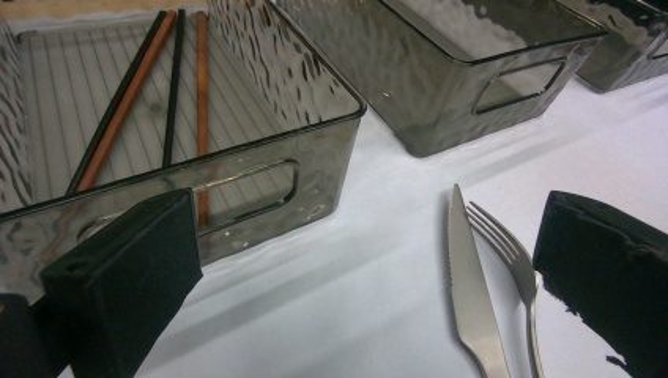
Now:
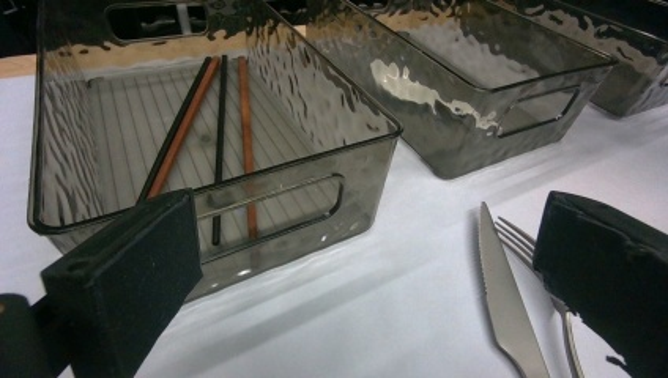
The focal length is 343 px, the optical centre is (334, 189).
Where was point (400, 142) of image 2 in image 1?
[371, 116]
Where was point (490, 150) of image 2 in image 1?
[468, 126]
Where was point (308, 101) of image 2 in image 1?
[270, 67]
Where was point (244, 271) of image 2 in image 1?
hidden
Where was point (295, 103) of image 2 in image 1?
[257, 68]
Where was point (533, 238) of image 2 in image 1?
[505, 223]
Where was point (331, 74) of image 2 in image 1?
[291, 38]
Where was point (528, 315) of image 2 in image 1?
[493, 306]
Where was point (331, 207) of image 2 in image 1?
[286, 193]
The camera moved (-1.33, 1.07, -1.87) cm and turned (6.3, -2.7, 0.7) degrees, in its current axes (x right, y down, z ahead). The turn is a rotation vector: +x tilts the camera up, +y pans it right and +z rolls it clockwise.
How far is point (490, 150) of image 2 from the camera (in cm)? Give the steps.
Match in image 1: (468, 126)
Lens distortion: small
Without the rotation = (468, 126) rotated by (-6.3, 2.7, -0.7) degrees = (484, 162)
Disparity in y = 162 - 150 = 12 px
Pixels from centre = 162 - 189 = -27 px
Depth = (focal length * move down - pixels from centre * move ahead) / disparity = (343 * 1.07 - (-27) * (-1.87)) / 12 = (367.01 - 50.49) / 12 = 316.52 / 12 = 26.4 cm
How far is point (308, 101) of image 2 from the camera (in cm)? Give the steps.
Match in image 1: (270, 67)
Lens distortion: small
Without the rotation = (270, 67) rotated by (-6.3, 2.7, -0.7) degrees = (287, 109)
Disparity in x = 287 - 308 = -21 px
Pixels from centre = 287 - 334 = -47 px
Depth = (focal length * move right - pixels from centre * move ahead) / disparity = (343 * (-1.33) - (-47) * (-1.87)) / (-21) = (-456.19 - 87.89) / (-21) = -544.08 / (-21) = 25.9 cm
